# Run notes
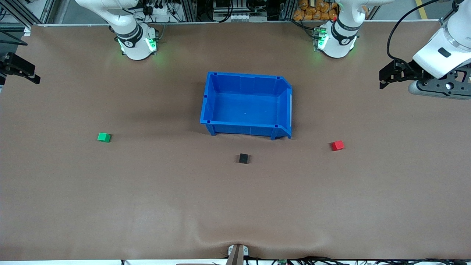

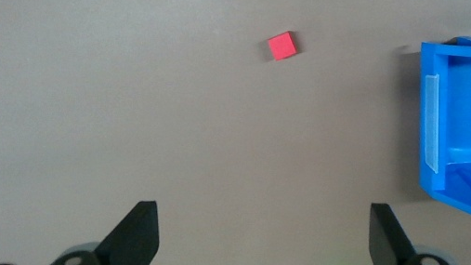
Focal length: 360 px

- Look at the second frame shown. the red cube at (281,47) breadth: 3.8cm
